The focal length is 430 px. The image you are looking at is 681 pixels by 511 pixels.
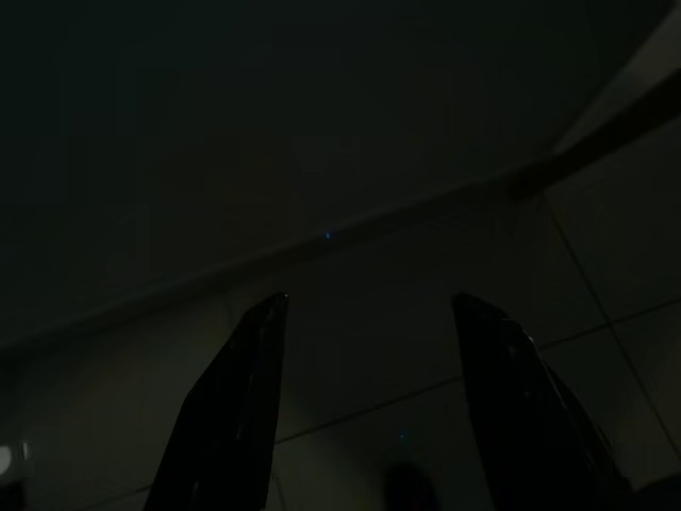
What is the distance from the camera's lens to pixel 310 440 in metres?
0.650

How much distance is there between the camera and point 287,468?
64.2cm

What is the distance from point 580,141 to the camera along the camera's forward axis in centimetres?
55.9

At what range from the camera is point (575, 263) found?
2.379ft

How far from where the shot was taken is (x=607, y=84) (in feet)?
1.667

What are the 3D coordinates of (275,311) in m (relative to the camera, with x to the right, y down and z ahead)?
(-0.016, 0.014, 0.100)

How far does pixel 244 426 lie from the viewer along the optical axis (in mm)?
70

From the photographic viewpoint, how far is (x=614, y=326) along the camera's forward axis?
2.225 ft

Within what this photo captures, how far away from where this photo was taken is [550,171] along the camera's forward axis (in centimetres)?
65.9

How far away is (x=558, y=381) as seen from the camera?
0.074 m

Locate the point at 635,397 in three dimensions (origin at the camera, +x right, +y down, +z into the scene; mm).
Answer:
(457, 223, 644)
